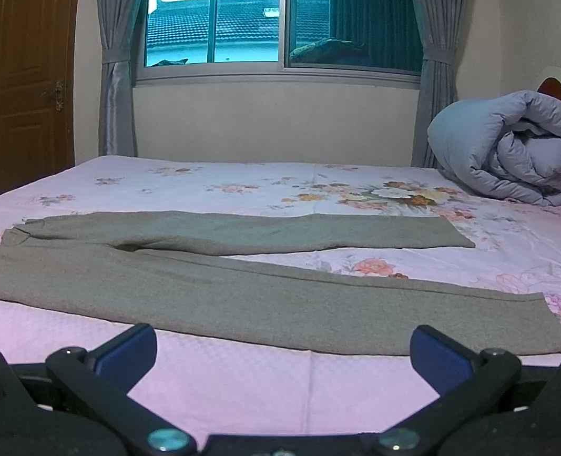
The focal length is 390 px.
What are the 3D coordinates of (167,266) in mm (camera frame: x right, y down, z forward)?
(-155, 52, 524)

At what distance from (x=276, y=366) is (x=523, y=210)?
0.894 m

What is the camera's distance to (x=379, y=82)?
1.926m

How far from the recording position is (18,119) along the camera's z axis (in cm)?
203.4

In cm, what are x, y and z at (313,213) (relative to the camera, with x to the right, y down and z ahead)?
(6.7, -3.0, 80.5)

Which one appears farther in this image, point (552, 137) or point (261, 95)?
point (261, 95)

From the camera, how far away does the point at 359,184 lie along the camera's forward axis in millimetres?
1158

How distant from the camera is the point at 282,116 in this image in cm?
196.9

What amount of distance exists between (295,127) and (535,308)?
170.2 centimetres

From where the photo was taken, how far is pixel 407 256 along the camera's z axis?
22.97 inches

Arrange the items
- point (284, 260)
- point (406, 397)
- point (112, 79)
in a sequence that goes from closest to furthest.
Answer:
point (406, 397) → point (284, 260) → point (112, 79)

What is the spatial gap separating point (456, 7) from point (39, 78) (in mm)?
2420

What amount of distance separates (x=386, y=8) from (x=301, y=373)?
6.861ft

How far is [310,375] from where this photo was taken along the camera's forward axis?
32.0 centimetres

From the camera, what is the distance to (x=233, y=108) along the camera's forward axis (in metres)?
1.972

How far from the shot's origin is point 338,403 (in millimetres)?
286

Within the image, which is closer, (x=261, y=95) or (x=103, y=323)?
(x=103, y=323)

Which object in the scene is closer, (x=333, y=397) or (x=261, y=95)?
(x=333, y=397)

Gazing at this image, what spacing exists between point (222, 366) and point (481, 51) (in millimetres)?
2158

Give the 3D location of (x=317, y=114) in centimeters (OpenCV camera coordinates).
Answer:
(19.0, -58.1, 195.9)

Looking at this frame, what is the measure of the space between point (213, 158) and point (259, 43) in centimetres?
68.0

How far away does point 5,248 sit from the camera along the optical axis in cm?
54.7

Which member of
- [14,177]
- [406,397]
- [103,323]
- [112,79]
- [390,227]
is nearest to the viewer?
[406,397]
